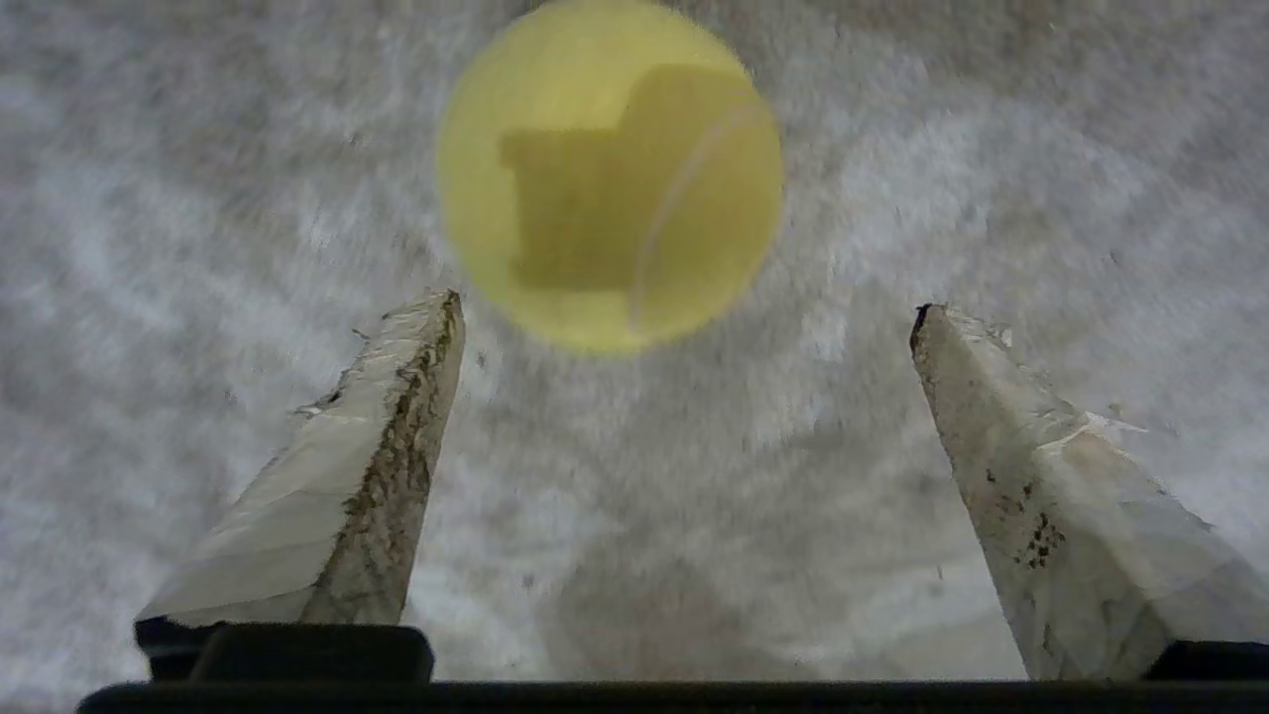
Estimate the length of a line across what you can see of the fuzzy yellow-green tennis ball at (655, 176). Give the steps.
Physical size ≈ 6.1 cm
Edge pixels: (438, 176), (781, 176)
Size in pixels = 781 - 438 = 343 px
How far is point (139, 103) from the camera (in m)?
0.15
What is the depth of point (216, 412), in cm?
20.7
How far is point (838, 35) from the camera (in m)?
0.14
